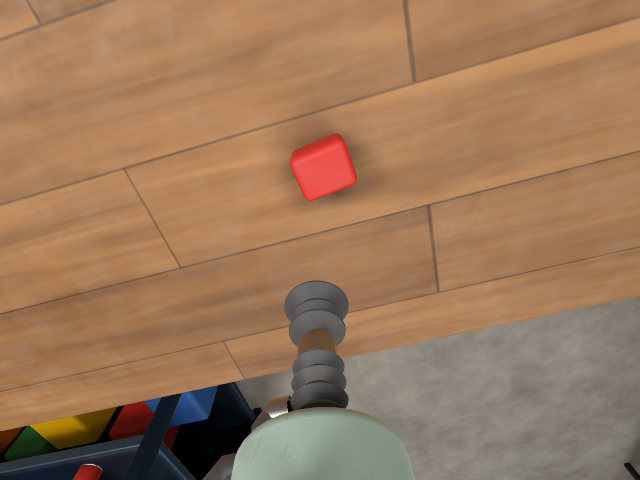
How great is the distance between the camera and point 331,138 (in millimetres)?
320

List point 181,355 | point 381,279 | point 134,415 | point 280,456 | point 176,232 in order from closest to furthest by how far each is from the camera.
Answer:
point 280,456 < point 176,232 < point 381,279 < point 181,355 < point 134,415

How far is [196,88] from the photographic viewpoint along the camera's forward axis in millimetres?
321

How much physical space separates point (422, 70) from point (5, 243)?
537 mm

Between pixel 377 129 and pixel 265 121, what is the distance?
12.2cm

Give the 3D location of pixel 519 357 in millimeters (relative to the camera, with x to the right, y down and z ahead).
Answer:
(1090, 642, 1719)

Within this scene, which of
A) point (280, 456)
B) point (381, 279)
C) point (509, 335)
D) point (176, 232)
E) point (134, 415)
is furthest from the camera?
point (509, 335)

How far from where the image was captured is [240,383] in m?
1.754

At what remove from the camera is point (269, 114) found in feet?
1.099

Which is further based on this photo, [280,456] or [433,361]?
[433,361]

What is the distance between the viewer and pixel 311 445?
2.28 inches

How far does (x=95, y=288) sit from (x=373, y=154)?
1.351ft

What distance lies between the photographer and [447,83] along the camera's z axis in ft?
1.069

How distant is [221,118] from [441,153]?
0.247m

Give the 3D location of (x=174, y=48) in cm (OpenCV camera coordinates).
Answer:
(-14.1, -18.5, 30.5)

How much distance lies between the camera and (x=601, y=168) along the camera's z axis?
373mm

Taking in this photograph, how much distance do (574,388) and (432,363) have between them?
3.016 ft

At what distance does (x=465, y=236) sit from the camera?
41.1 cm

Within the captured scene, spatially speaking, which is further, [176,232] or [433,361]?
[433,361]

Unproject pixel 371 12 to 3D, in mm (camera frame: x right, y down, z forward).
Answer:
(48, -214, 296)

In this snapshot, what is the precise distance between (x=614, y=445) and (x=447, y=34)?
3100 mm

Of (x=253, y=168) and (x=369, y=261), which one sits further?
(x=369, y=261)

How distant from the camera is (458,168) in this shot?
1.209 feet
